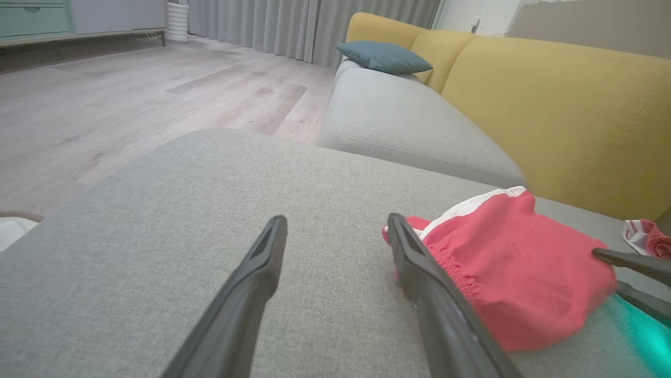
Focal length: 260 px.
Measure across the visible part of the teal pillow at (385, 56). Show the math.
Actual span ≈ 65.1 cm
Opposite edges: (337, 45), (432, 68)
Span in the image = √((432 - 337)² + (68 - 45)²) = 98 px
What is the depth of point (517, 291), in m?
0.201
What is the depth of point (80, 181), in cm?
75.9
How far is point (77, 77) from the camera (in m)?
1.375
